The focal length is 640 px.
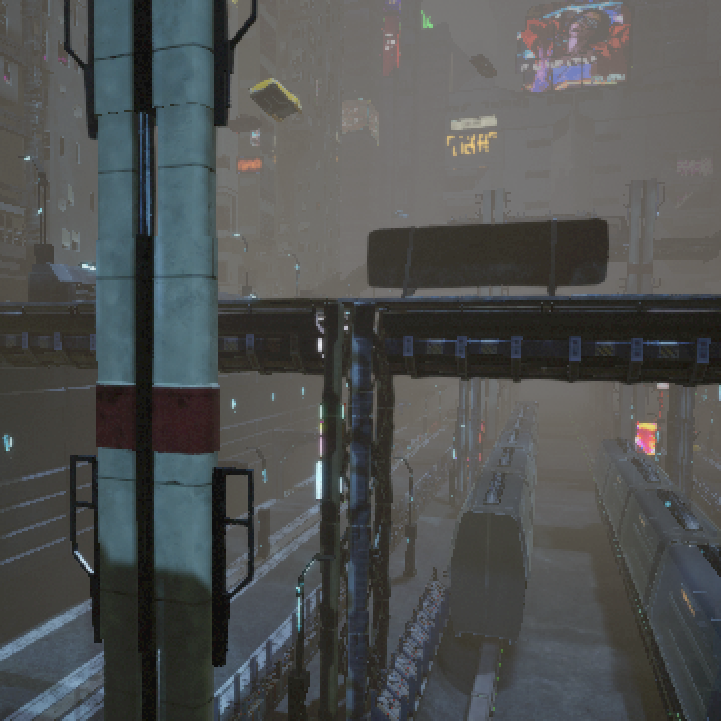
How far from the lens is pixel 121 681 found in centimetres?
1077

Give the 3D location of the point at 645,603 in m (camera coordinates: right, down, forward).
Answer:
(9.85, 8.53, 22.65)

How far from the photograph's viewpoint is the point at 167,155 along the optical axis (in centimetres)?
1033

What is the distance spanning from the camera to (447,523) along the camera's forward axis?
39723mm

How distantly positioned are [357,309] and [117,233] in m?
7.67

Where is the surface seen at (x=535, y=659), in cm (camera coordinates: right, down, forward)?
(670, 1163, 2476)

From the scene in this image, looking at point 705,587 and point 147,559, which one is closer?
point 147,559

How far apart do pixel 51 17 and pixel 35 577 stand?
35.5 m

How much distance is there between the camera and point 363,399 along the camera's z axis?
56.1 ft

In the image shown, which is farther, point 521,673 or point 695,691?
point 521,673

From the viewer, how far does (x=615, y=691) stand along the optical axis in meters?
22.7

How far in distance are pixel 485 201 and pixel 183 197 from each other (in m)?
61.9

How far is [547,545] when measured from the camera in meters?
39.5

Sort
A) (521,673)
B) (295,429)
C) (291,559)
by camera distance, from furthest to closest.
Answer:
(295,429) → (291,559) → (521,673)

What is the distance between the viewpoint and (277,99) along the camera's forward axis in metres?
35.3

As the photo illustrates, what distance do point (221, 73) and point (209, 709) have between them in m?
10.6

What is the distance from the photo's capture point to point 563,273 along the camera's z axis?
2113 centimetres

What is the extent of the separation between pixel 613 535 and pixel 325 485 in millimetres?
20926

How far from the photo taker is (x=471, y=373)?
17.1 metres

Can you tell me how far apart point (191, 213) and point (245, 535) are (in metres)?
28.7

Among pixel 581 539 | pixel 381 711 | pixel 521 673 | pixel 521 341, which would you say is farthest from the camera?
pixel 581 539

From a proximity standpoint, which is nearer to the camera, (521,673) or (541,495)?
(521,673)

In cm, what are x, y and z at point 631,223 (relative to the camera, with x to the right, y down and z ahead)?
(2610, -1314, 6498)
